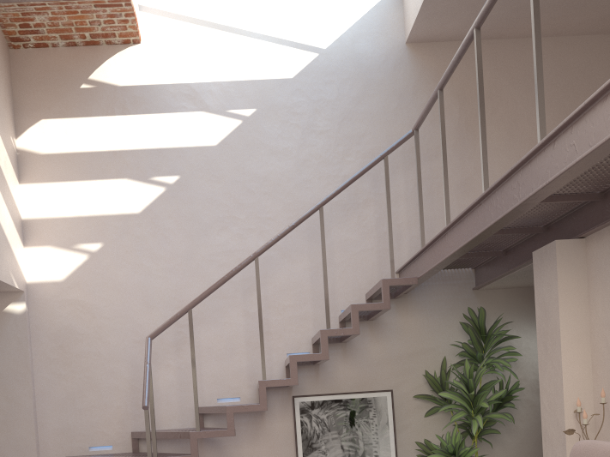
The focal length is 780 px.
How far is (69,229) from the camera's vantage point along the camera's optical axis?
705 centimetres

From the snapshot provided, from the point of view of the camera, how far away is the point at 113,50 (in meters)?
7.41

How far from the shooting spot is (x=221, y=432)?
5.86 m

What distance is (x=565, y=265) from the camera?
4.87m

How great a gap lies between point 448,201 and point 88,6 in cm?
351

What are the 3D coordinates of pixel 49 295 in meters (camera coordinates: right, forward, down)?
(-2.27, 6.92, 0.58)

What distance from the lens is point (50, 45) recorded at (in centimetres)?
736

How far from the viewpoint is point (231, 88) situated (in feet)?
24.3

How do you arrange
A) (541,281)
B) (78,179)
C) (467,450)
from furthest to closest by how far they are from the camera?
(78,179) > (467,450) > (541,281)

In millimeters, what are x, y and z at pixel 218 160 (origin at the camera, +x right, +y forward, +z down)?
(-774, 7264, -575)

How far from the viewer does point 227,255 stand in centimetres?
709

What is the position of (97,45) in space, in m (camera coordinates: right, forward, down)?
(-1.83, 7.41, -1.55)

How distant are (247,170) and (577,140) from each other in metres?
4.25

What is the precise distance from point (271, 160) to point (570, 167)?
166 inches

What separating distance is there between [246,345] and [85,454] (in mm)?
1745

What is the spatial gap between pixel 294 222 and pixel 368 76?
1.90 metres

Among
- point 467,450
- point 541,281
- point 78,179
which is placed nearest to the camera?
point 541,281

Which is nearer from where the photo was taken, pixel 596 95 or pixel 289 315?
pixel 596 95

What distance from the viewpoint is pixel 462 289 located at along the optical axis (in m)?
7.16

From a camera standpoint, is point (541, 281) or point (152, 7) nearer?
point (541, 281)

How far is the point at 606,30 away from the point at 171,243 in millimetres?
4335

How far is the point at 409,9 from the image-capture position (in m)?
7.39

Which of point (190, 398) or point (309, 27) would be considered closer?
point (190, 398)
